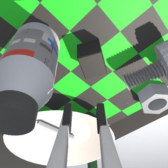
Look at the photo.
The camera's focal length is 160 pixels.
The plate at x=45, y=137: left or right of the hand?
left
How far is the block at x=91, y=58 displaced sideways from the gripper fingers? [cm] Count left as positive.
-0.7
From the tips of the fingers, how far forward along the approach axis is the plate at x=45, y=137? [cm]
7.2
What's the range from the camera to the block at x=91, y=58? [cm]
15.6
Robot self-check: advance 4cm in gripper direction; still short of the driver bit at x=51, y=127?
Yes.
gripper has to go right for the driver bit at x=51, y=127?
No.
